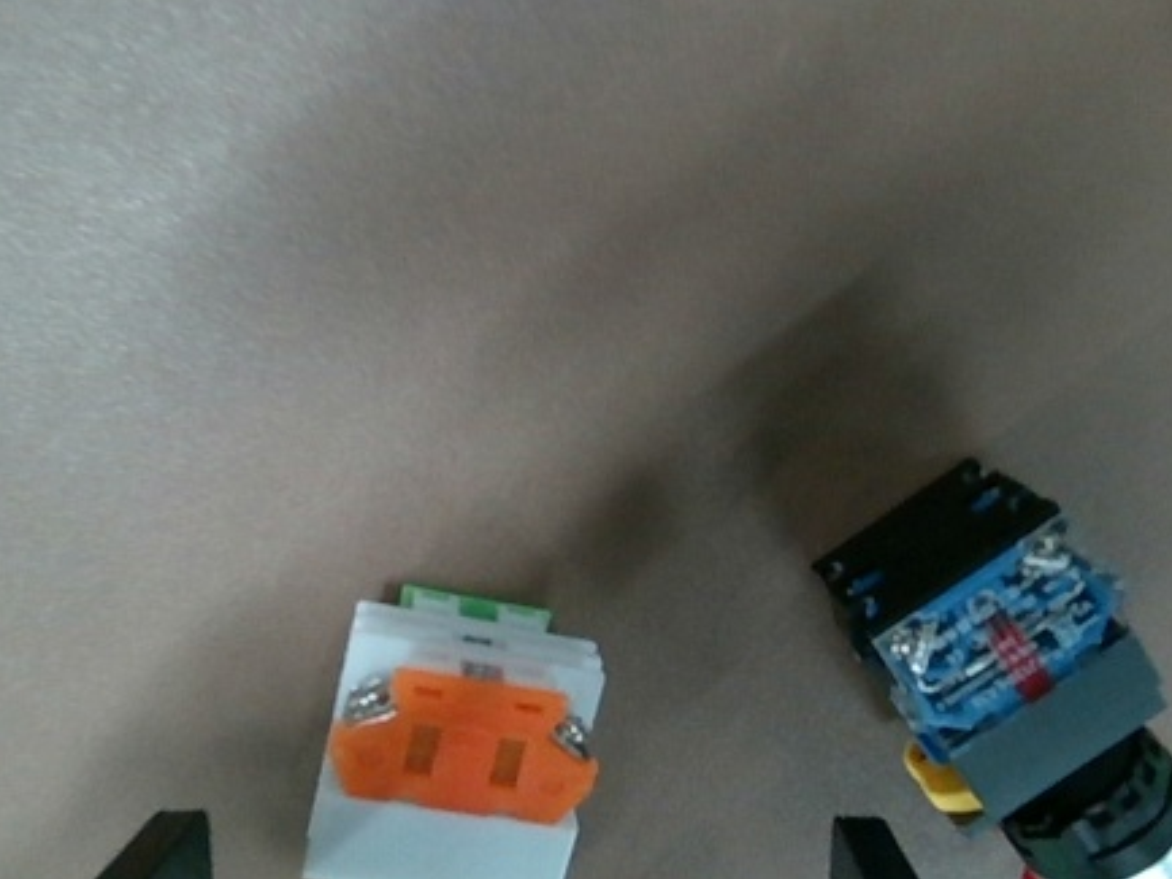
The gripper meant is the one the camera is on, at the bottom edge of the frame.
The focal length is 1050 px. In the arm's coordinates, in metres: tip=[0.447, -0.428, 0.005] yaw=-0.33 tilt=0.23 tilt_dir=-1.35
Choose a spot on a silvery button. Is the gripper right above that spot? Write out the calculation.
Silvery button: at (453, 796)
Going straight down, the gripper lands at: (524, 838)
Offset right in the image: about -0.011 m
Offset up in the image: about 0.016 m
Image right, in the arm's axes = (cos(yaw), sin(yaw)) = (cos(-0.33), sin(-0.33)) = (0.946, -0.324)
Image up, in the arm's axes = (-sin(yaw), cos(yaw)) = (0.324, 0.946)
Move = offset right * image right + offset up * image up = -0.011 * (0.946, -0.324) + 0.016 * (0.324, 0.946) = (-0.005, 0.019) m
Target = tip + move = (0.447, -0.428) + (-0.005, 0.019) = (0.442, -0.409) m
Distance to move = sqrt((-0.005)^2 + 0.019^2) = 0.01965 m
Lined up (within 0.02 m)? 0.01965 < 0.02, so yes
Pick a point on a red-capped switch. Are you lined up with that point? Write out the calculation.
Red-capped switch: at (1056, 728)
Going straight down, the gripper lands at: (524, 838)
Offset right in the image: about 0.079 m
Offset up in the image: about 0.020 m
Image right, in the arm's axes = (cos(yaw), sin(yaw)) = (cos(-0.33), sin(-0.33)) = (0.946, -0.324)
Image up, in the arm's axes = (-sin(yaw), cos(yaw)) = (0.324, 0.946)
Move = offset right * image right + offset up * image up = 0.079 * (0.946, -0.324) + 0.020 * (0.324, 0.946) = (0.081, -0.007) m
Target = tip + move = (0.447, -0.428) + (0.081, -0.007) = (0.528, -0.435) m
Distance to move = sqrt(0.081^2 + (-0.007)^2) = 0.081 m
Lined up (within 0.02 m)? 0.081 >= 0.02, so no
